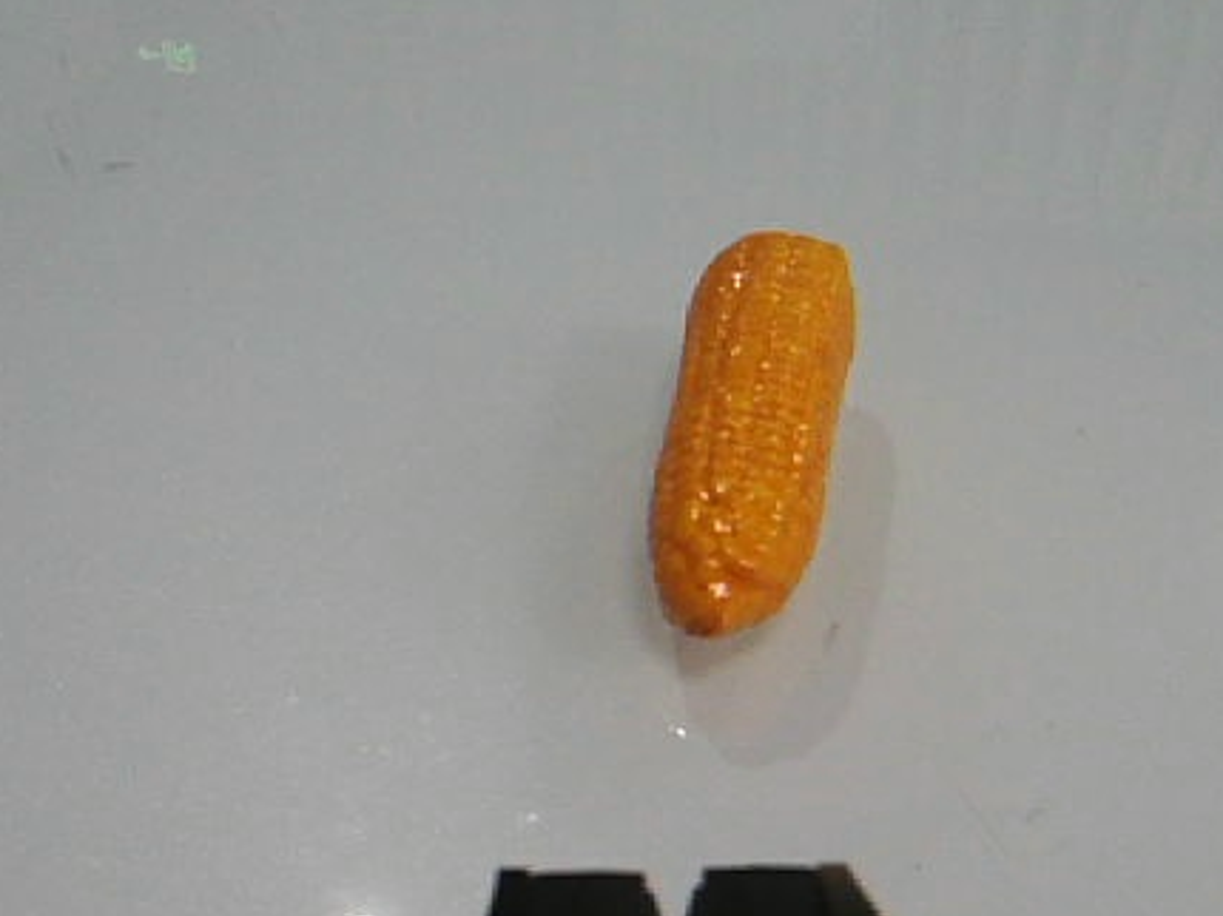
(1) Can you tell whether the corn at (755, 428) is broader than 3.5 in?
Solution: no
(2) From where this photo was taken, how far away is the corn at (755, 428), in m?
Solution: 0.312 m
